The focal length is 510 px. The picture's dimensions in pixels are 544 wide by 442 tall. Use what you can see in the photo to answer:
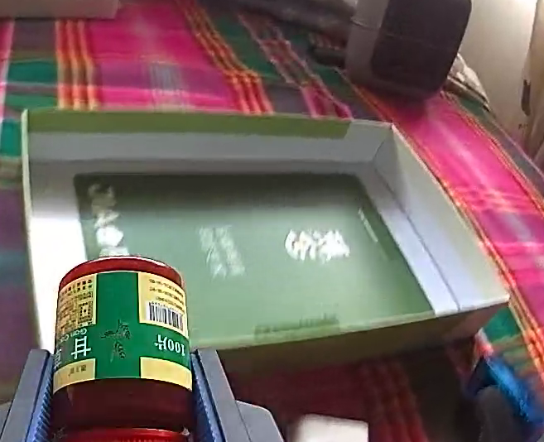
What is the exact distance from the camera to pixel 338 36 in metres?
0.555

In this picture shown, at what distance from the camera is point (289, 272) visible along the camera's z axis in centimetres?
26.2

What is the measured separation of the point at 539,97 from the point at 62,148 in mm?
625

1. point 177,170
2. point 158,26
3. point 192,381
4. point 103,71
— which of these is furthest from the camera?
point 158,26

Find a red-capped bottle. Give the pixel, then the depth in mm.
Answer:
[124, 333], 96 mm

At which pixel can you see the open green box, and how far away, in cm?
(443, 288), 30.0 cm

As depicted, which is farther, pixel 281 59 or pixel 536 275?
pixel 281 59

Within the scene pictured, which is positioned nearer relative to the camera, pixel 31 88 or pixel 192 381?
pixel 192 381

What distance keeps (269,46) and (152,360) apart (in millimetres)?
435

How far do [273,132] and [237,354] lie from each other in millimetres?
164

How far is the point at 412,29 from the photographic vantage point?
17.37 inches

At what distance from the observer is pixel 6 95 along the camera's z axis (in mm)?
293

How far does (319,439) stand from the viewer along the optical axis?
18.1 centimetres

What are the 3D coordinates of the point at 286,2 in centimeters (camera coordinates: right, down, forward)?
(2.9, -24.4, 54.5)

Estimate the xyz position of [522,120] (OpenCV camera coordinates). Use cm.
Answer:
(35.8, -13.5, 64.4)

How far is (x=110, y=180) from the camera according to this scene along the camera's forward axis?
0.867 ft

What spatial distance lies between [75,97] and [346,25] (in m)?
0.354

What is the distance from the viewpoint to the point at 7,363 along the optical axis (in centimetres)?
17.3

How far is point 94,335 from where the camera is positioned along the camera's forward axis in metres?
0.095
